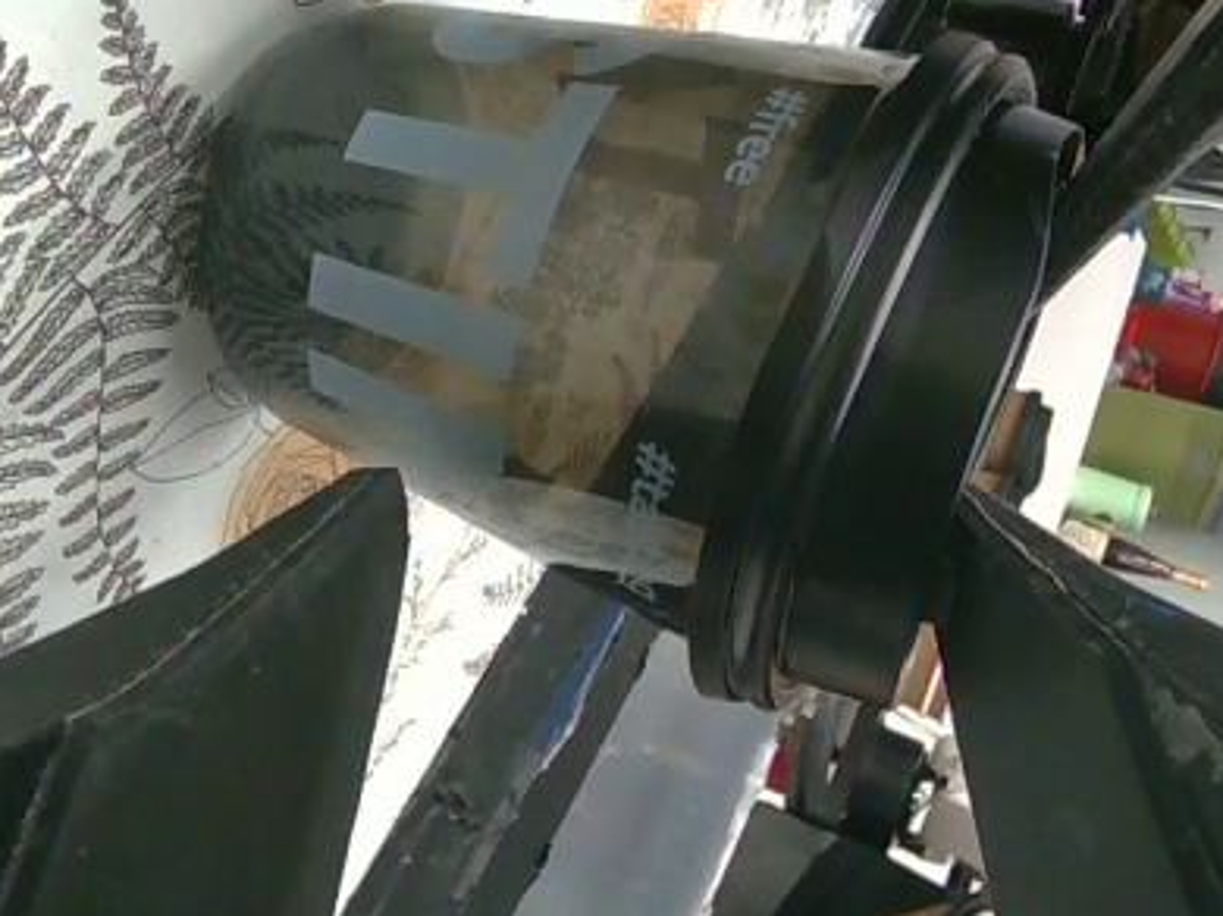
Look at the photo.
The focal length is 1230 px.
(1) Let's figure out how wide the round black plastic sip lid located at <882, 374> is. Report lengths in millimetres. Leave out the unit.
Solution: 24
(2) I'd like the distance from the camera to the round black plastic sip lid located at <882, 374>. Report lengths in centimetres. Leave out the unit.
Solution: 12.8
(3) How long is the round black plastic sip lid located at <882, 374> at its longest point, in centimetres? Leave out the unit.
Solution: 8.2
